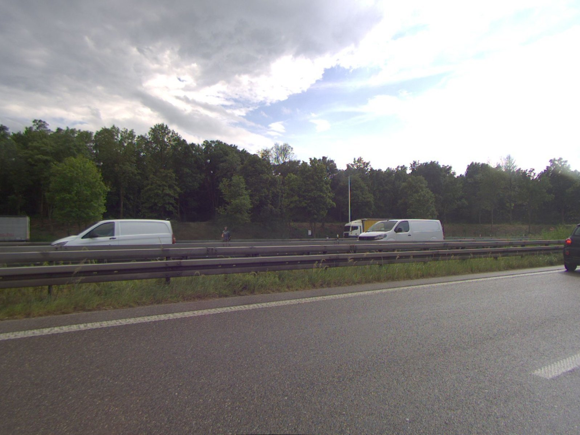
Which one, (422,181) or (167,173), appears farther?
(422,181)

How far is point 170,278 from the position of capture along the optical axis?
7136mm

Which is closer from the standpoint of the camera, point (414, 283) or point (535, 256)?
point (414, 283)

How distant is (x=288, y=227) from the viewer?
73769 millimetres

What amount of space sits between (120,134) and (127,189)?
598 inches

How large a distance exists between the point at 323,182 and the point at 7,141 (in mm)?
49128

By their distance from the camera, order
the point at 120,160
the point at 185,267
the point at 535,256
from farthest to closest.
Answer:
1. the point at 120,160
2. the point at 535,256
3. the point at 185,267

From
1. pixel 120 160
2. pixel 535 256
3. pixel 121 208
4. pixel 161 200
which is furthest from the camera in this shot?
pixel 121 208

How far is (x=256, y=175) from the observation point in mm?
61299

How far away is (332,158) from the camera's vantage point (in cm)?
7878

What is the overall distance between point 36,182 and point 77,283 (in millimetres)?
69870

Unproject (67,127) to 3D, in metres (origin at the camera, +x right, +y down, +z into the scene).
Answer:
(-37.80, -14.72, 59.40)

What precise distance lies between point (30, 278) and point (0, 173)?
251ft

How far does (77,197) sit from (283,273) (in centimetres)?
3168

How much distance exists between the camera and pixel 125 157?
205ft

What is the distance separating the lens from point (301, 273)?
8.57 m

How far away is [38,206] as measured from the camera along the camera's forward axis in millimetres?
64659

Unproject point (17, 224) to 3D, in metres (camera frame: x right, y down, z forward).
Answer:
(-33.20, 0.88, 42.26)

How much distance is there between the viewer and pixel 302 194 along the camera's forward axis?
145 feet

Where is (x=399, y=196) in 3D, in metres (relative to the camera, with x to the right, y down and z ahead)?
(24.18, -4.55, 80.39)

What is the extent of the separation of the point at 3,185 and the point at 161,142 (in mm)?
37937

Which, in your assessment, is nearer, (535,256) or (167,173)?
(535,256)

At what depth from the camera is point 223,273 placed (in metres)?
7.93
